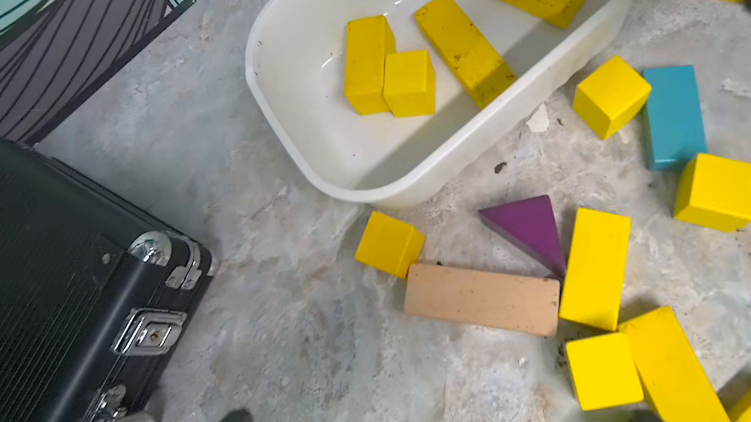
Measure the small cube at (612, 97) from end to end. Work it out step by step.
Real size: about 3.5 cm
Endpoints: (590, 75), (632, 118)
Apparent size = sqrt((632 - 590)^2 + (118 - 75)^2) = 60 px
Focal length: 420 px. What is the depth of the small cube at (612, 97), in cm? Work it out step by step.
Depth = focal length * real size / apparent size = 420 * 3.5 / 60 = 24.5 cm
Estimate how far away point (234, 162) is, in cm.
32.9
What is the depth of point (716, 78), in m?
0.27
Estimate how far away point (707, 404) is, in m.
0.21
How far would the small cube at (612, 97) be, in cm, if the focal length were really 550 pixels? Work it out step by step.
Depth = focal length * real size / apparent size = 550 * 3.5 / 60 = 32.1 cm
